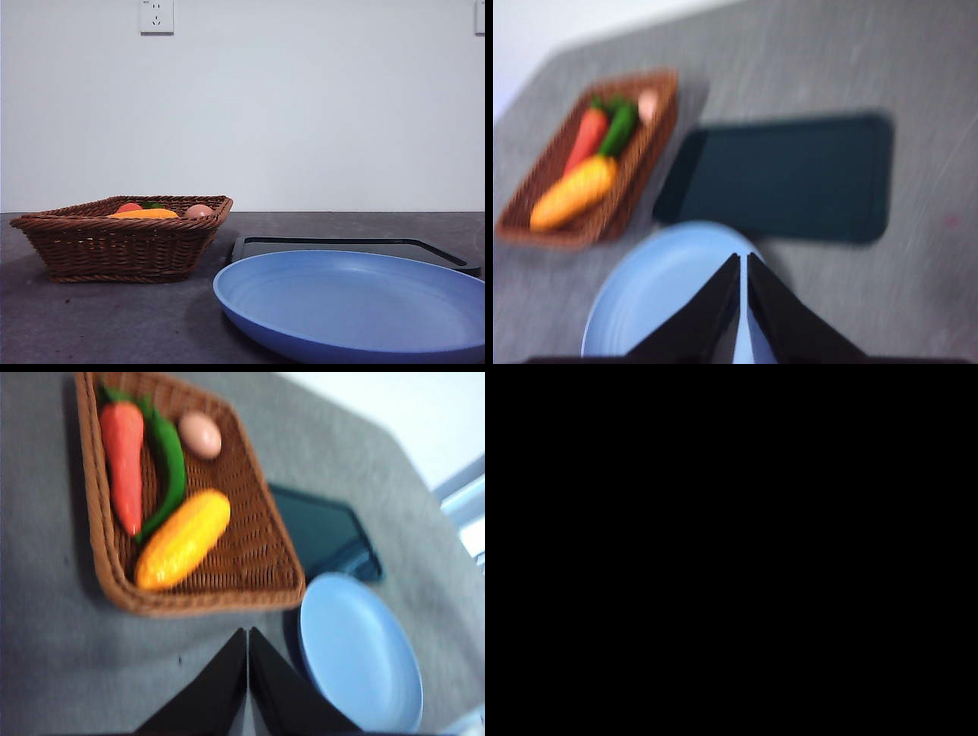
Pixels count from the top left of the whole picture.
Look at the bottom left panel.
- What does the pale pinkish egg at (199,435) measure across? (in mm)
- ~63 millimeters
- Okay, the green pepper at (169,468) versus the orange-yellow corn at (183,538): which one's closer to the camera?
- The orange-yellow corn
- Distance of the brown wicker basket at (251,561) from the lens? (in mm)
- ~372 millimeters
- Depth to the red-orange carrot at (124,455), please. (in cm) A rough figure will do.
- ~32 centimeters
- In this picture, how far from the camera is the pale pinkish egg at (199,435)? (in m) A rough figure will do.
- ~0.41 meters
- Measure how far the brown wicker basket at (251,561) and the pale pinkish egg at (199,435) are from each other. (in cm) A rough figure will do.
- ~17 centimeters
